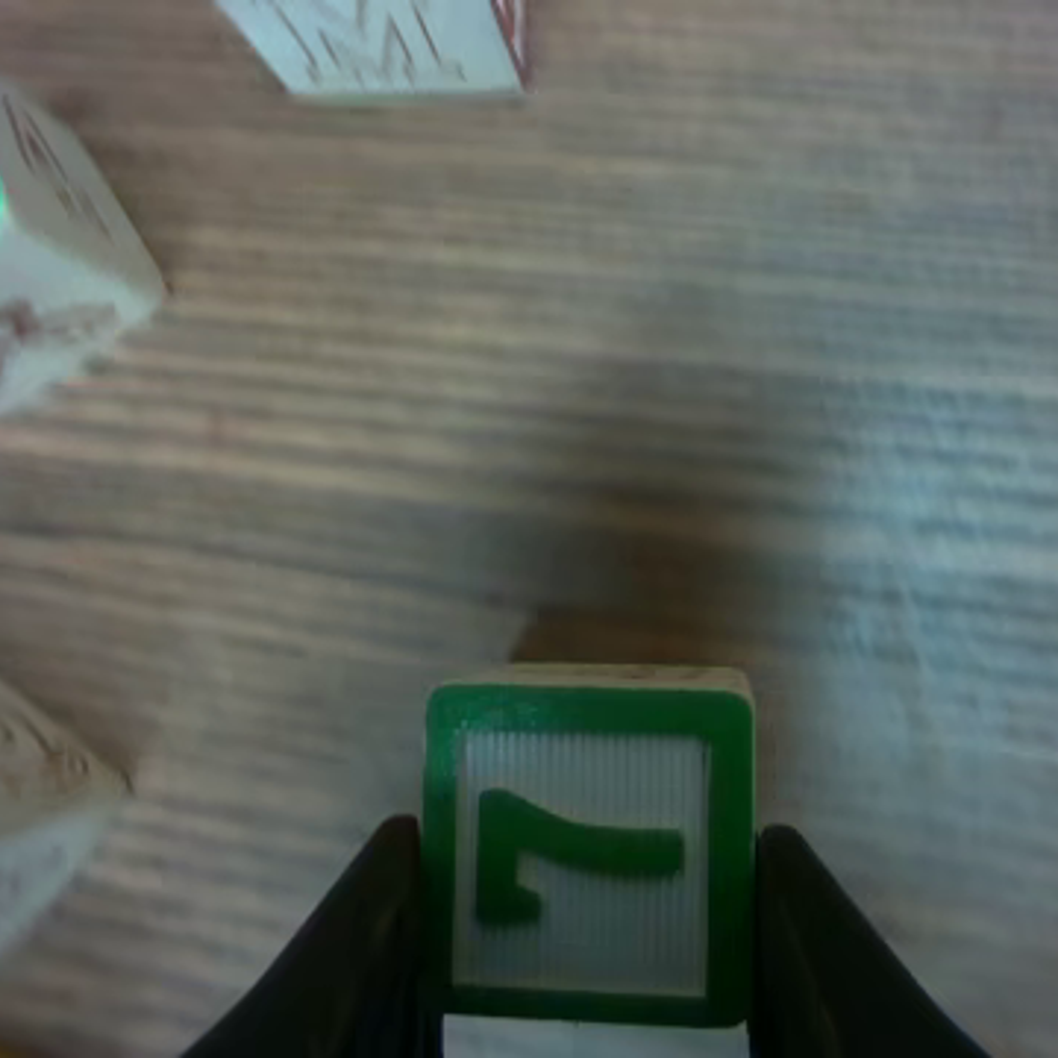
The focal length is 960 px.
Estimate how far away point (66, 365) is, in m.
0.123
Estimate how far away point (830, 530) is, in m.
0.114
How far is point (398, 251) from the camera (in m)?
0.122
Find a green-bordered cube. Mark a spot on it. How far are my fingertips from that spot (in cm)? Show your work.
Where the fingertips would meet: pixel (621, 875), depth ≈ 9.5 cm
Green-bordered cube: pixel (589, 783), depth ≈ 7.9 cm
Ahead = object depth − fingertip depth = 7.9 − 9.5 = -1.6 cm
Right of the fingertips ≈ -0.3 cm
Down from the fingertips ≈ -1.4 cm
Distance = √(ahead² + right² + down²) = √((-1.6)² + (-0.3)² + (-1.4)²) = 2.1 cm
